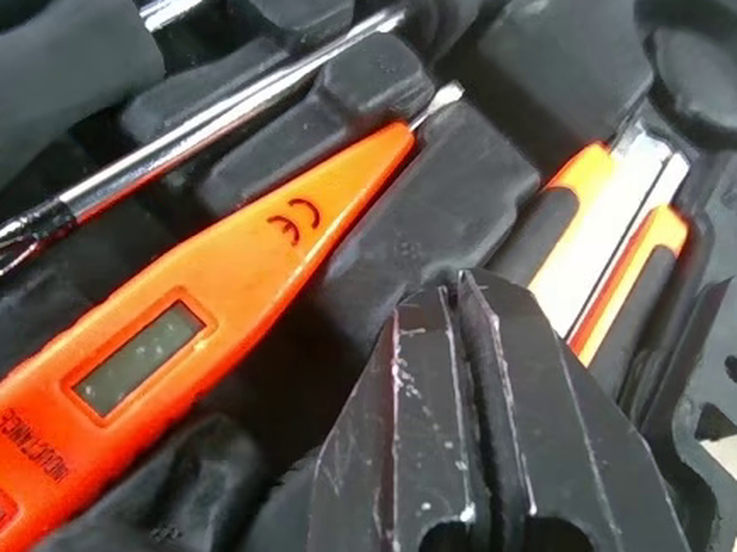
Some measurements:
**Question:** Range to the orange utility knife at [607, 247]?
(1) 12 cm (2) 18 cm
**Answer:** 1

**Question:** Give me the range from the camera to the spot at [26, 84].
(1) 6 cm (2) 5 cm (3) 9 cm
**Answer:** 3

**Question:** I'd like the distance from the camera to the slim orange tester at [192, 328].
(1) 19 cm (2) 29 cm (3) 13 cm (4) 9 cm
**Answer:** 4

